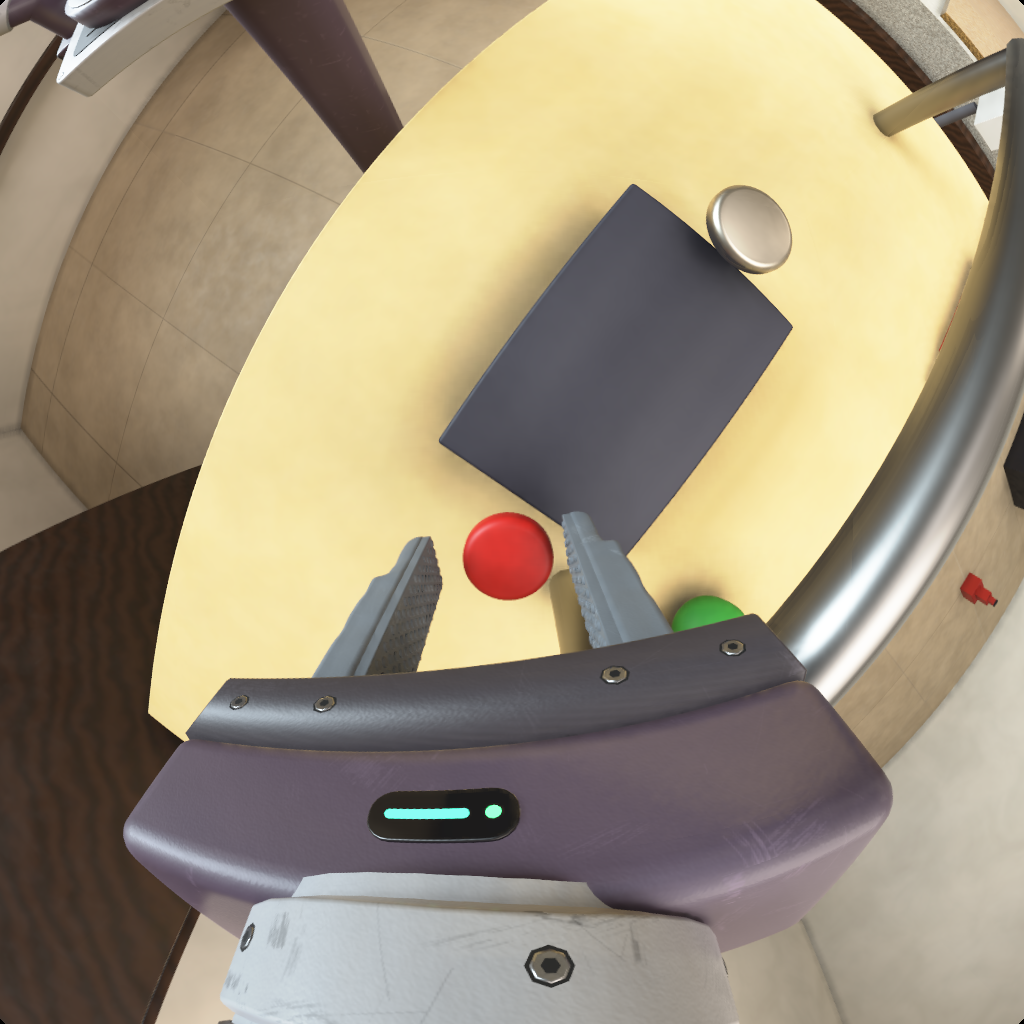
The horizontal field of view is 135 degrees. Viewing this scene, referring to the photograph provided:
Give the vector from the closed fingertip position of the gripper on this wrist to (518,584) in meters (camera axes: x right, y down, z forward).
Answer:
(0.008, 0.015, 0.004)

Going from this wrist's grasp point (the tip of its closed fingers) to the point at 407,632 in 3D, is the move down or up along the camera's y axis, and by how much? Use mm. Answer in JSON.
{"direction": "down", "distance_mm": 21}

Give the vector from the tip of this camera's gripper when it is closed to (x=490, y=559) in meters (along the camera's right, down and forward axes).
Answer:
(-0.004, 0.004, 0.000)

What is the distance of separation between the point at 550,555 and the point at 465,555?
3.7cm

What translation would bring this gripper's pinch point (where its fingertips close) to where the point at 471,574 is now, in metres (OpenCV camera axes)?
(-0.013, 0.011, 0.002)

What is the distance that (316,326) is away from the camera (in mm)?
225

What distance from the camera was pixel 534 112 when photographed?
0.605ft

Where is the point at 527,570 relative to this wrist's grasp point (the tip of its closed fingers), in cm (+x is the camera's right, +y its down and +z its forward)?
(1.2, 0.9, 0.2)

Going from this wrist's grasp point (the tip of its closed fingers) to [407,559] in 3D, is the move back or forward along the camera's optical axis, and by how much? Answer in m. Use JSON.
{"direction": "back", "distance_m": 0.026}

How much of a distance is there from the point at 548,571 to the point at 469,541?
37 millimetres

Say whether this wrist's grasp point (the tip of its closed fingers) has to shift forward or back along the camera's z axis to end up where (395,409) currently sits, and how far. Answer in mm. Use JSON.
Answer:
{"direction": "forward", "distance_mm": 56}

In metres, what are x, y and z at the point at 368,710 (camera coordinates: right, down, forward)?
(-0.024, 0.033, 0.065)

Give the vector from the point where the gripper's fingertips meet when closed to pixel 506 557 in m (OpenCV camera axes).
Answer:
(0.003, 0.003, 0.000)

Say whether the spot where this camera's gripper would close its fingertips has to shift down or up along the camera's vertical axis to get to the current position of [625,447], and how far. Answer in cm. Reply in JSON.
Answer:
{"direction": "up", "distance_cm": 4.7}

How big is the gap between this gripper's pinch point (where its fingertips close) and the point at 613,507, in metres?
0.06

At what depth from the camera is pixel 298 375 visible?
0.766 ft

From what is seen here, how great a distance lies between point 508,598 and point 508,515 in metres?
0.04

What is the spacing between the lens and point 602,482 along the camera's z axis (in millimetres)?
203

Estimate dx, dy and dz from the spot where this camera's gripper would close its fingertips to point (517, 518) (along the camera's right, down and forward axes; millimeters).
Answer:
(7, -14, -3)

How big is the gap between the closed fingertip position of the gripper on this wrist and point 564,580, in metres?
0.09
